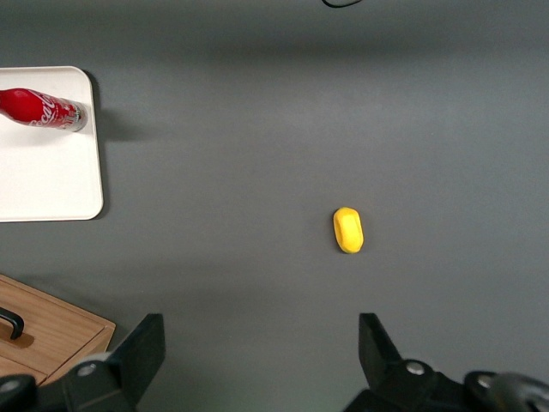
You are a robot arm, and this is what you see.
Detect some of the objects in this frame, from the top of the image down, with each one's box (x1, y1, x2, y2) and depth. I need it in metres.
1. white tray: [0, 66, 103, 221]; 0.592 m
2. red bottle: [0, 88, 87, 131]; 0.452 m
3. yellow object: [334, 207, 364, 253]; 0.561 m
4. wooden box: [0, 275, 115, 385]; 0.541 m

